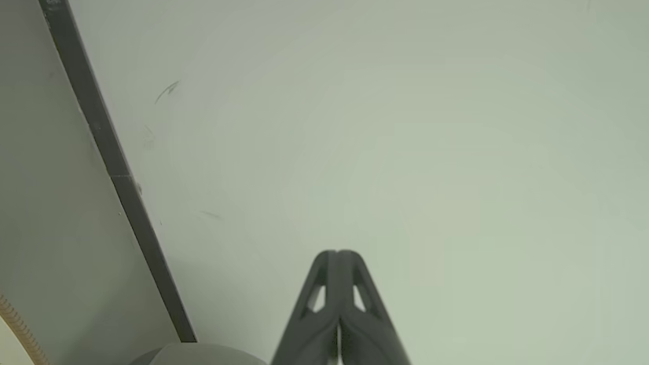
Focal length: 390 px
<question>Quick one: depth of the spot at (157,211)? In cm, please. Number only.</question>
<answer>83</answer>
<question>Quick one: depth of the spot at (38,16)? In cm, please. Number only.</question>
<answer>72</answer>
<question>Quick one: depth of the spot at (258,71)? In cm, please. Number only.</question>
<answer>72</answer>
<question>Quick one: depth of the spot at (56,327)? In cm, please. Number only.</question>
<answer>65</answer>
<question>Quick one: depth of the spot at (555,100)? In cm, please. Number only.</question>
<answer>59</answer>
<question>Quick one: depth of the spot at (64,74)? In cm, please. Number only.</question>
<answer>77</answer>
